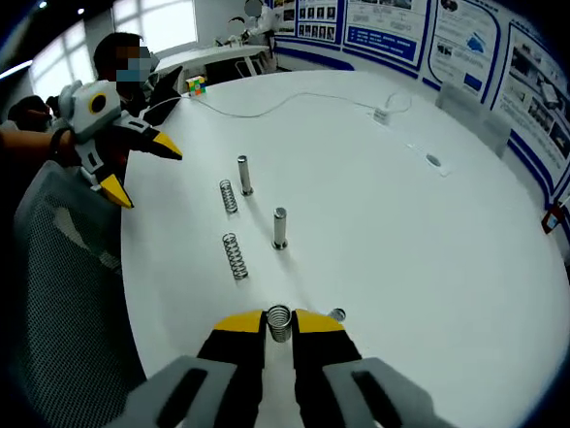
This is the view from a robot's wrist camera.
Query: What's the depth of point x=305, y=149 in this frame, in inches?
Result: approx. 13.6 inches
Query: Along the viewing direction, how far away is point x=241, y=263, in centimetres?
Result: approx. 21.1 centimetres
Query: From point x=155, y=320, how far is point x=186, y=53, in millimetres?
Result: approx. 3260 millimetres
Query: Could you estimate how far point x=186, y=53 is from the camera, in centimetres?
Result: approx. 198.6 centimetres
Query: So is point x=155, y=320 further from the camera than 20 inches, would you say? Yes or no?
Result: no
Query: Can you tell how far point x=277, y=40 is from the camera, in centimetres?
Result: approx. 305.6 centimetres
